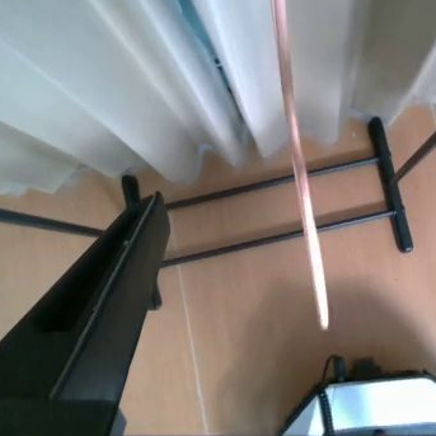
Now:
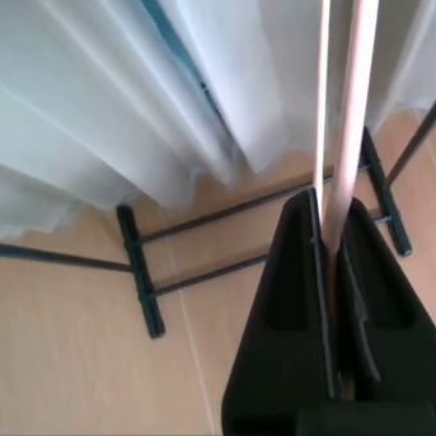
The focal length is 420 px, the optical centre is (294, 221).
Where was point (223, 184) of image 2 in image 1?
[230, 164]
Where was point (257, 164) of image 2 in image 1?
[266, 148]
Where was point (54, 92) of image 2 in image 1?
[69, 60]
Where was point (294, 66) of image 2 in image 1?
[315, 54]
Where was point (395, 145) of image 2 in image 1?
[408, 140]
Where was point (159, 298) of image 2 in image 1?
[157, 270]
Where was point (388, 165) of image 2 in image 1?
[399, 161]
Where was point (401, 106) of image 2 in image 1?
[417, 100]
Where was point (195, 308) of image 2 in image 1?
[193, 284]
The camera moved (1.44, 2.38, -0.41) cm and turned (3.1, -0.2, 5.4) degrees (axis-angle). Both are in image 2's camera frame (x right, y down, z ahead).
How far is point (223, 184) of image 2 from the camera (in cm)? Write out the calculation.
Same point in image 1: (230, 164)
Lens distortion: small
With the camera's turn undone = (230, 164) rotated by (-3.1, 0.2, -5.4) degrees = (228, 193)
Shift in y = 193 − 184 = 9 px, too small to triangulate
Depth ≈ 127.2 cm
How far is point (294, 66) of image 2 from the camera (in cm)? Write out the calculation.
Same point in image 1: (315, 54)
Lens distortion: small
With the camera's turn undone = (315, 54) rotated by (-3.1, 0.2, -5.4) degrees = (302, 78)
Shift in y = 78 − 66 = 12 px
Pixels from centre = 78 − 221 = -143 px
Depth = (focal length × move down − pixels from centre × move ahead) / shift = (420 × 2.38 − (-143) × (-0.41)) / 12 = (999.6 − 58.63) / 12 = 940.97 / 12 = 78.4 cm
